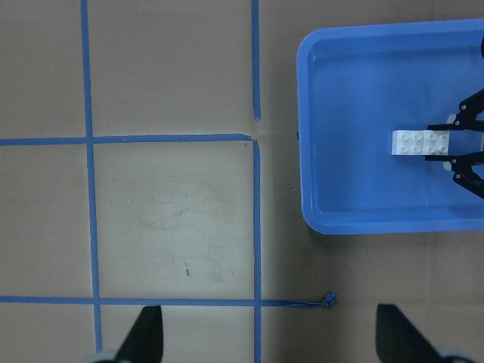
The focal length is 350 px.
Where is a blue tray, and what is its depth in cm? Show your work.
Location: (372, 81)
Edges: (389, 25), (396, 231)
Apparent size = √((396 - 389)² + (231 - 25)²) = 206 px
Actual size ≈ 25.9 cm
Depth = focal length × actual size / apparent size = 350 × 25.9 / 206 = 44.0 cm
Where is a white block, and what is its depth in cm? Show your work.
Location: (407, 141)
Edges: (420, 131), (420, 154)
Apparent size = 154 - 131 = 23 px
Actual size ≈ 3.0 cm
Depth = focal length × actual size / apparent size = 350 × 3.0 / 23 = 45.7 cm
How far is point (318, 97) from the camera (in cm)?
47.8
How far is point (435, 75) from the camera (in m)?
0.465
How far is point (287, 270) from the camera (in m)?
0.502
